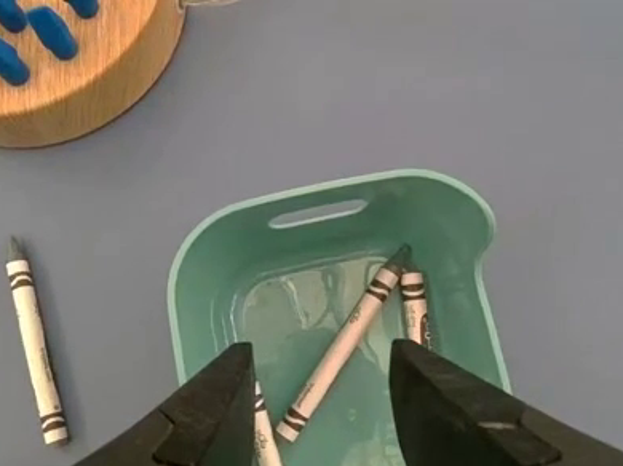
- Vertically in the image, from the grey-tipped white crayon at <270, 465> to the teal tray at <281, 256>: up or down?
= up
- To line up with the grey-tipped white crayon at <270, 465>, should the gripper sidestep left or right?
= left
